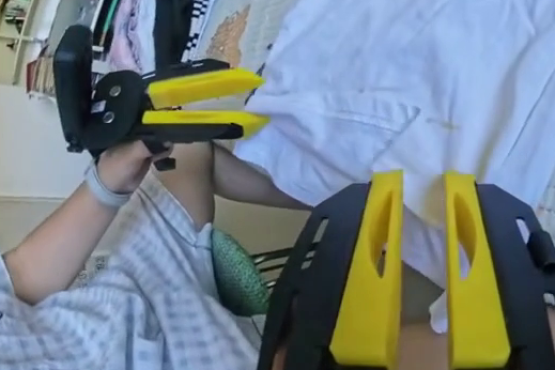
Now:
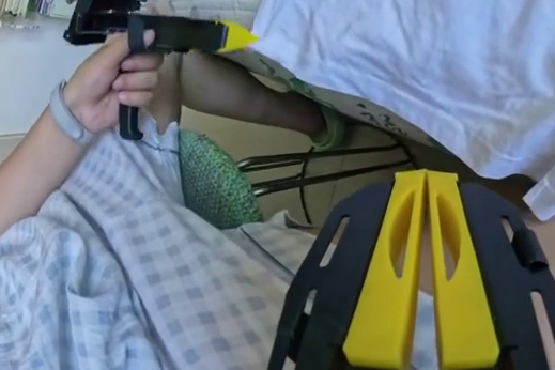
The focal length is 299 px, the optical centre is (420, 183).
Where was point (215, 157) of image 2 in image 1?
[236, 255]
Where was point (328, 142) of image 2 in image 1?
hidden
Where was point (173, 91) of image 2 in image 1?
[207, 190]
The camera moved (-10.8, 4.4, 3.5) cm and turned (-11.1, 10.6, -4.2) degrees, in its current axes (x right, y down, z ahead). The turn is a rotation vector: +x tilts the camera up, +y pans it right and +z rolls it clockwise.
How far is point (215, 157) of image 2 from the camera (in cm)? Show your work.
Same point in image 1: (236, 255)
Lens distortion: too large to triangulate
Depth by eye: about 32.8 cm
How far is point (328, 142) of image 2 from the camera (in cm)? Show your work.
Same point in image 1: hidden, so can't triangulate
Depth by eye: about 81.1 cm
